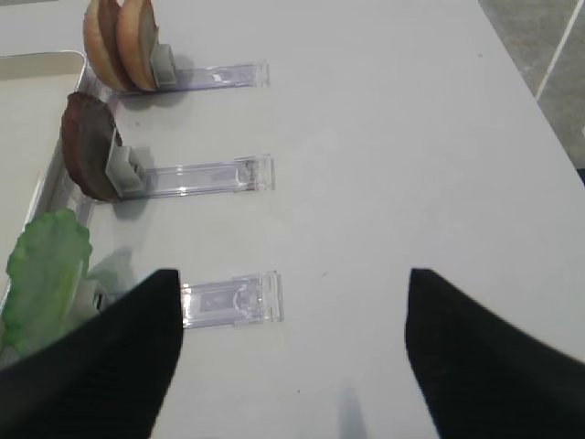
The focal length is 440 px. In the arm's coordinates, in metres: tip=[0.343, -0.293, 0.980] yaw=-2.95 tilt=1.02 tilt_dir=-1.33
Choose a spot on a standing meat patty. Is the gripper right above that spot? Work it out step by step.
Standing meat patty: at (87, 147)
Going straight down, the gripper lands at: (315, 437)
Gap right in the image ≈ -0.169 m
Gap up in the image ≈ 0.191 m
Image right, in the arm's axes = (cos(yaw), sin(yaw)) = (cos(-2.95), sin(-2.95)) = (-0.982, -0.190)
Image up, in the arm's axes = (-sin(yaw), cos(yaw)) = (0.190, -0.982)
Move = gap right × image right + gap up × image up = -0.169 × (-0.982, -0.190) + 0.191 × (0.190, -0.982) = (0.202, -0.155) m
Target = tip + move = (0.343, -0.293) + (0.202, -0.155) = (0.545, -0.448) m
Distance to move = √(0.202² + (-0.155)²) = 0.255 m
Lined up (within 0.02 m)? 0.255 ≥ 0.02, so no
